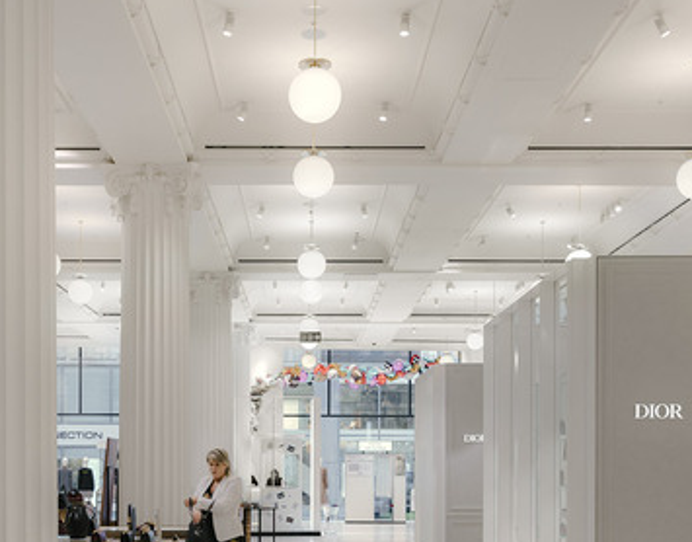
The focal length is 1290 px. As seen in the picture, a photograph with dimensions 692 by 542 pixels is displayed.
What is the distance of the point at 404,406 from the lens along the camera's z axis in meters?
37.9

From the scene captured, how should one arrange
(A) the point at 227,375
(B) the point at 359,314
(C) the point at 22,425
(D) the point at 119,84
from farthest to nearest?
(B) the point at 359,314 > (A) the point at 227,375 > (D) the point at 119,84 > (C) the point at 22,425

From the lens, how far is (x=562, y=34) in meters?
9.63

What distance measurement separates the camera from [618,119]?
1339cm

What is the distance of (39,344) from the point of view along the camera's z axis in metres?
6.02

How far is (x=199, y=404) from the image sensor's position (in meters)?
21.5

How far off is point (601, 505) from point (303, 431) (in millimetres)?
18801

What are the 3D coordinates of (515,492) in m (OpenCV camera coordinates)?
(1.51, 1.98, 11.60)

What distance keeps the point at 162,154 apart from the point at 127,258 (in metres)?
1.17

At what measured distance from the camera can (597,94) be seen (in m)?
12.7

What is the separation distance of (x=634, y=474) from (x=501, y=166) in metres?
5.17

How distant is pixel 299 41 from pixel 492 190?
420 centimetres

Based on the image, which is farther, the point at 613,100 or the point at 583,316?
the point at 613,100

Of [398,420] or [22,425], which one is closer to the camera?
[22,425]

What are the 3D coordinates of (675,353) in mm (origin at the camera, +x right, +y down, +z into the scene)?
(2365, 595, 9364)

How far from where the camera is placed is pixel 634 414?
929 centimetres

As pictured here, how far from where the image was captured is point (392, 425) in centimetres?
3803

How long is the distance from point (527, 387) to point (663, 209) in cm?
690

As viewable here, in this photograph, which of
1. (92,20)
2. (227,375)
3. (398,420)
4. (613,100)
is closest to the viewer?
(92,20)

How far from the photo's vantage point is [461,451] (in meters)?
18.3

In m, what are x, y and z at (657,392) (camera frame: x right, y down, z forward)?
(2.23, 0.87, 9.32)

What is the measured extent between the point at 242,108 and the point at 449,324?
1760cm
